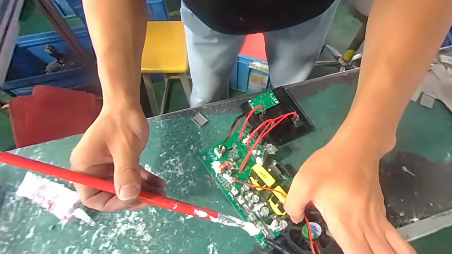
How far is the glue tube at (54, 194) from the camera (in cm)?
28.5
